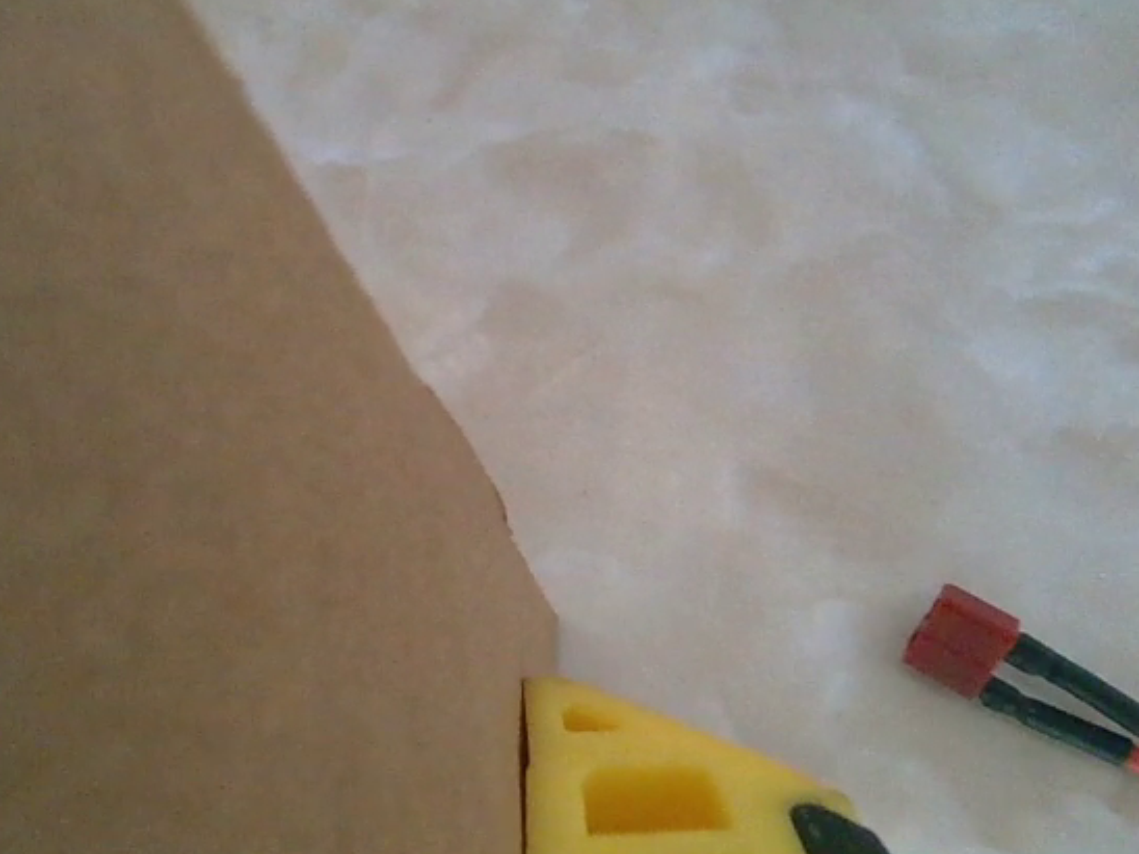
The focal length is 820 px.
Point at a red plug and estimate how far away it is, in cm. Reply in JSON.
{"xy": [965, 636], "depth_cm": 11.8}
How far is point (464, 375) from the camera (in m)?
0.155
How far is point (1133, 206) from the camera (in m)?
0.137
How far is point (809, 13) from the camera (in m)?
0.159
